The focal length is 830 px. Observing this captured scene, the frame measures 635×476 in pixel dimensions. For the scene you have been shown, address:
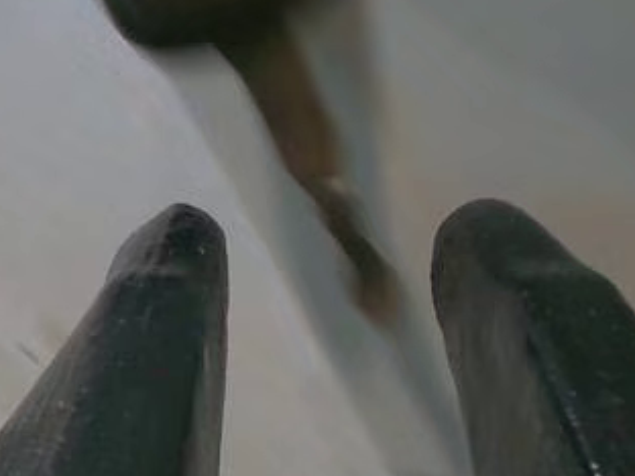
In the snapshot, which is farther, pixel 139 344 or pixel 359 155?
pixel 359 155

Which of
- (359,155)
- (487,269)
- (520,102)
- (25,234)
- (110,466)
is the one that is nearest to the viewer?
(110,466)

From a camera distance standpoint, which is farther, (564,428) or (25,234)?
(25,234)

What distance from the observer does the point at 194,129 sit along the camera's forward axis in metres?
0.156

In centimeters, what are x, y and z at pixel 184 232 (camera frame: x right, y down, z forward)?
(-1.5, -0.1, 9.0)

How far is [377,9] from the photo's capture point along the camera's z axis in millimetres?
112

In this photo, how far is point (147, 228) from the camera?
0.099 meters

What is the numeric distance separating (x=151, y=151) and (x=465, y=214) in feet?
0.305

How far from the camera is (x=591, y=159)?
10.5 cm

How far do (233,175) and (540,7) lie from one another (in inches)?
2.93

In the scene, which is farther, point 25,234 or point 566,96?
point 25,234

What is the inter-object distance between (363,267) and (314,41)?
43 millimetres

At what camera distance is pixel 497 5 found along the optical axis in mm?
101

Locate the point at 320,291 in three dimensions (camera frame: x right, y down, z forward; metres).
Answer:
(0.000, 0.010, 0.162)

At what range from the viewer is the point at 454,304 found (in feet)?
0.317

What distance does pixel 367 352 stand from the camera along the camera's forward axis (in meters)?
0.164

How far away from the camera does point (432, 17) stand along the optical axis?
108 millimetres

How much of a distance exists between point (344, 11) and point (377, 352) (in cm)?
7.2

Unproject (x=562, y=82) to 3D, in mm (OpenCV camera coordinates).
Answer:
(30, -19, 101)

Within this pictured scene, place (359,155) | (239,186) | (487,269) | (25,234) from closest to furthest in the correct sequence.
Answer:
1. (487,269)
2. (359,155)
3. (239,186)
4. (25,234)

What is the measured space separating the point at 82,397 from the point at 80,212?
0.161 m

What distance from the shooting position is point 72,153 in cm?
19.9
